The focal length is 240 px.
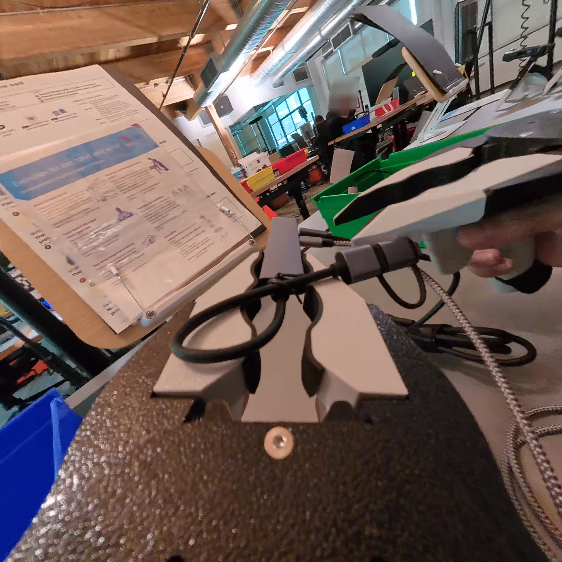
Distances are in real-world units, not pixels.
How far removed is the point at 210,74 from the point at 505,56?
210.97 inches

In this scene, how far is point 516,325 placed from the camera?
205 mm

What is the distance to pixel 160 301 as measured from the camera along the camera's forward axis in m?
0.331

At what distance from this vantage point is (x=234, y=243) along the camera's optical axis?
401mm

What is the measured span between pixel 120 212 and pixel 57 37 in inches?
181.42

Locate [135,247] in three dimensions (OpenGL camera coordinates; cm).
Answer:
(-21.5, 5.0, -34.8)

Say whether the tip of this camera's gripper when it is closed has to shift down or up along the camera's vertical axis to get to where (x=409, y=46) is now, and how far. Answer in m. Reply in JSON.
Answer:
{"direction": "up", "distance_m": 0.794}

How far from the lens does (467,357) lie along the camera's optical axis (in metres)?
0.185

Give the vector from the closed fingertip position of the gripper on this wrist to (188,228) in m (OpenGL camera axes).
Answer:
(-0.152, 0.072, -0.234)

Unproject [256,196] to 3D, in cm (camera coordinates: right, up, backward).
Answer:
(-19.3, 66.3, -184.4)

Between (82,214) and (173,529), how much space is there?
0.420 metres

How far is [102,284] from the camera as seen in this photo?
319 mm

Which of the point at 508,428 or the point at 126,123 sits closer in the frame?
the point at 508,428

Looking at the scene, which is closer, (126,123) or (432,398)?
(432,398)

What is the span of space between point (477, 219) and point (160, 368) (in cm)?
15.7

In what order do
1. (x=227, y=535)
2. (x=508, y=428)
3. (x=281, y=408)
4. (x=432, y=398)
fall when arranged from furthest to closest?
1. (x=281, y=408)
2. (x=508, y=428)
3. (x=432, y=398)
4. (x=227, y=535)

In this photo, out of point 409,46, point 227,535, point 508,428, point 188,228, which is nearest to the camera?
point 227,535

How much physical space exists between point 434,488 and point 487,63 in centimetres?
623.7

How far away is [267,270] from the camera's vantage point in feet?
0.373

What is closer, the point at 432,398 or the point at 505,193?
the point at 432,398

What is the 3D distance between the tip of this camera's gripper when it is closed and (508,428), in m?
0.184

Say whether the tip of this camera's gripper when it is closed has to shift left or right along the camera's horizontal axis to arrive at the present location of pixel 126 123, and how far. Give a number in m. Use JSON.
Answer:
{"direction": "left", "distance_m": 0.266}

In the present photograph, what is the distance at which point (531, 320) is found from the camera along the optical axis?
0.664ft

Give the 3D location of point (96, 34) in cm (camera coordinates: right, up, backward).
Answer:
(-243.6, 324.8, -311.3)

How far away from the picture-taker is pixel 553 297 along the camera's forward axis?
0.691ft

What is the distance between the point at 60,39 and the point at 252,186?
11.444 feet

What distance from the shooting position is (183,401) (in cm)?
6.1
